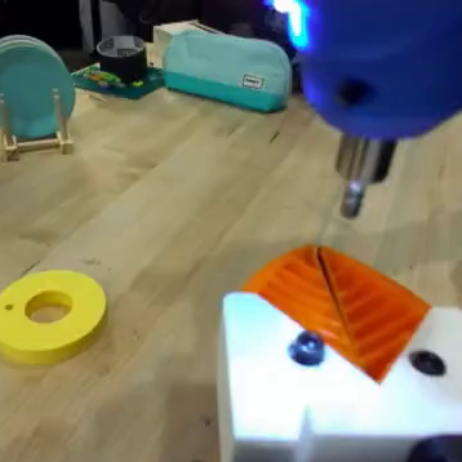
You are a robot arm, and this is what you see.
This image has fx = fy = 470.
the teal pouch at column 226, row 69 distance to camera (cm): 76.3
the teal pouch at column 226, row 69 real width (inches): 3.9
